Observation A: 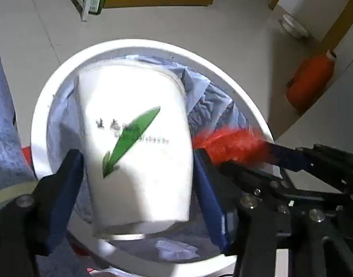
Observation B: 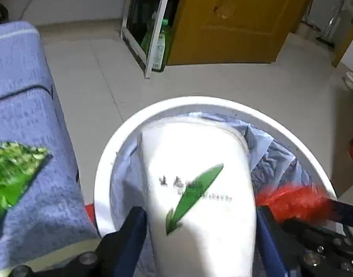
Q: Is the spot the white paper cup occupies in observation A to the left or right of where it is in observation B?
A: left
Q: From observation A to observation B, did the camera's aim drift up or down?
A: up
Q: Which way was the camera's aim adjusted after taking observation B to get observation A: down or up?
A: down
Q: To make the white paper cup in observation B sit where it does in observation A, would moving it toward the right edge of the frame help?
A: no
